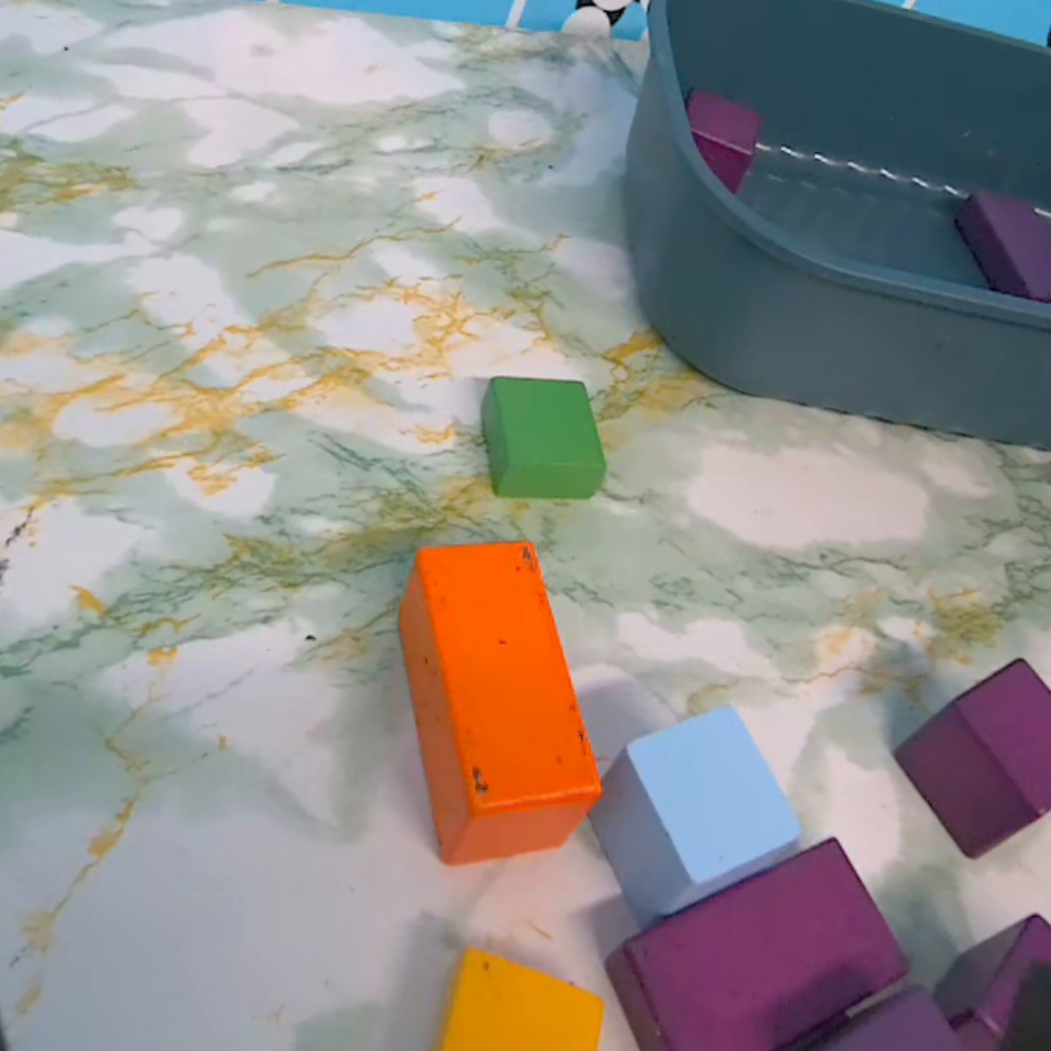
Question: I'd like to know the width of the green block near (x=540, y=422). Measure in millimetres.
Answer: 33 millimetres

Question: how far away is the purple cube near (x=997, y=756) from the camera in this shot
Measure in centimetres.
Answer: 24 centimetres

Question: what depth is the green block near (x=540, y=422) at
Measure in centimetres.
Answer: 29 centimetres

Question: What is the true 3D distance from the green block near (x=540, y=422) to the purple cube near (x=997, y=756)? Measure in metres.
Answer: 0.14 metres

